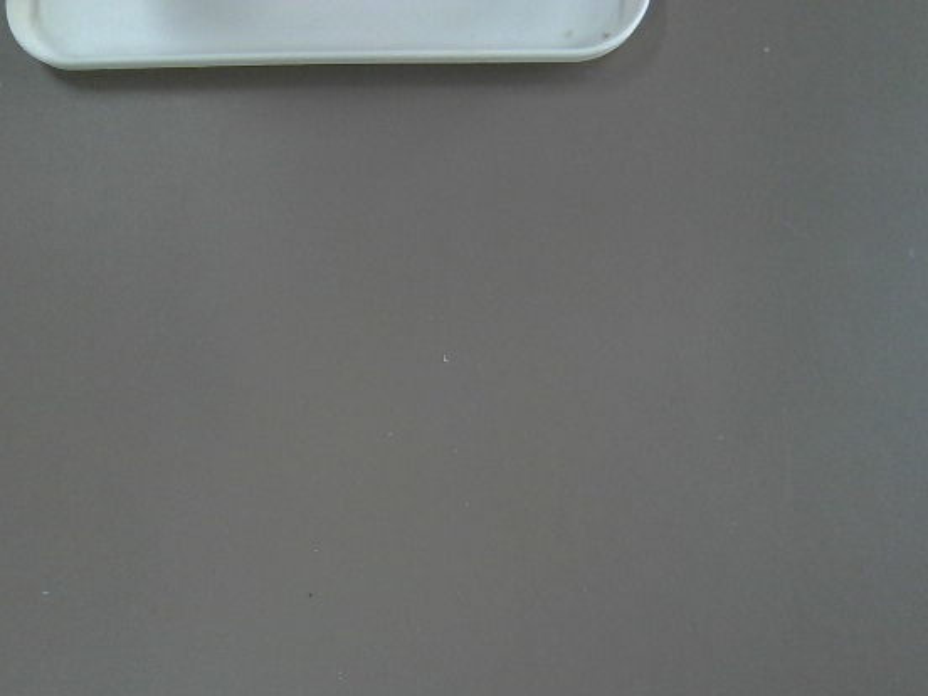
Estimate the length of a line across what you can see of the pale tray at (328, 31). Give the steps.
Real size ≈ 29.6 cm
Edges: (12, 35), (631, 35)
Apparent size = 631 − 12 = 619 px
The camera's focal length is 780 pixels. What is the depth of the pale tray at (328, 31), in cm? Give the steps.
Depth = focal length × real size / apparent size = 780 × 29.6 / 619 = 37.3 cm
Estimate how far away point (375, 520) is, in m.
0.351
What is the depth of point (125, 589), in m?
0.357
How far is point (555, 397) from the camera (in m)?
0.350
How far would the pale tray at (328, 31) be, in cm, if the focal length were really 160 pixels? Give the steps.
Depth = focal length × real size / apparent size = 160 × 29.6 / 619 = 7.7 cm
